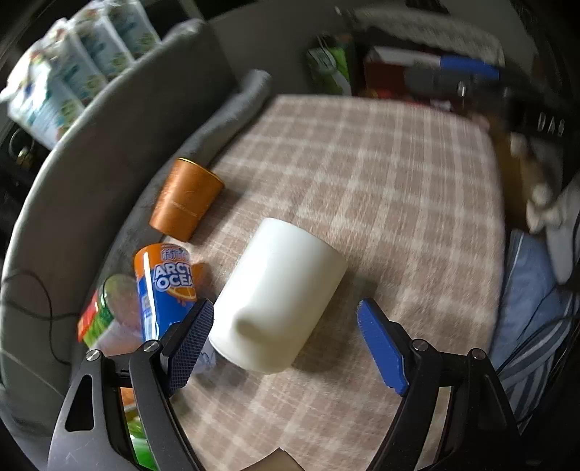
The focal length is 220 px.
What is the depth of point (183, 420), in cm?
16.5
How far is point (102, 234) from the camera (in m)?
0.232
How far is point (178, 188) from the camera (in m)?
0.219
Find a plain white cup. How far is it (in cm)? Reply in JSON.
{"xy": [278, 290], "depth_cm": 13.0}
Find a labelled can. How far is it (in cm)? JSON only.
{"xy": [166, 288], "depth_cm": 17.4}
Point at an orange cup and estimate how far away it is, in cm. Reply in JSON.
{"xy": [190, 190], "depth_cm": 22.3}
